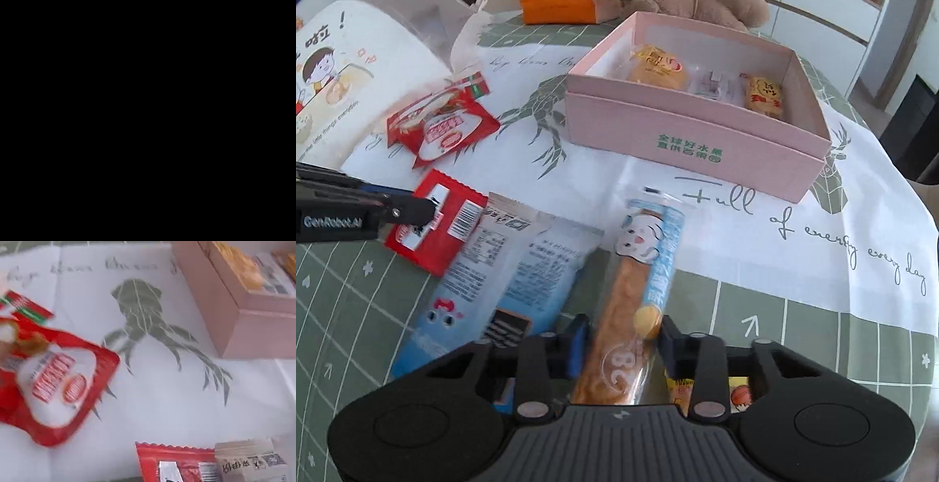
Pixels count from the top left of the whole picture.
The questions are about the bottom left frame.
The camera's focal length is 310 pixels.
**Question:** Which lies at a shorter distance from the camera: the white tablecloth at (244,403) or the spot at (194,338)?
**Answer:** Should be the white tablecloth at (244,403).

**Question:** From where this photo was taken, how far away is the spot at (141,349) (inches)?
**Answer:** Close to 9.7 in.

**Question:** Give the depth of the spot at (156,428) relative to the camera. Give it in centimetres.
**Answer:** The depth is 20.1 cm.

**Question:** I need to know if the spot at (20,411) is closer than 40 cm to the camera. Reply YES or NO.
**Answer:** YES

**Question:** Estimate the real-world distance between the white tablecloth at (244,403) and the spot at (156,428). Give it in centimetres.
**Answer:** Estimated: 7.1 cm.

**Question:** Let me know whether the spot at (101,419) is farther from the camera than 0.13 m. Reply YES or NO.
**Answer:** YES

